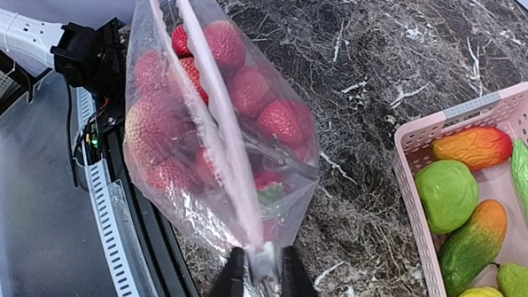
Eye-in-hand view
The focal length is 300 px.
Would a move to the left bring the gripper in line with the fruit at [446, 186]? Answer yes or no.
no

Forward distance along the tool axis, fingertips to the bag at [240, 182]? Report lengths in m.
0.019

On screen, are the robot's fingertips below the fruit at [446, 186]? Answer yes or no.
yes

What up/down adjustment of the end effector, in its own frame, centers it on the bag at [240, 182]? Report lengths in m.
up by 0.019

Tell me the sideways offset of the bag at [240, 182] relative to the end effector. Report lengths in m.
left by 0.008

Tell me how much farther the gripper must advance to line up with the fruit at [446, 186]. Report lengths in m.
0.135

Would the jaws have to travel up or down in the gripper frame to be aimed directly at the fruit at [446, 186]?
down

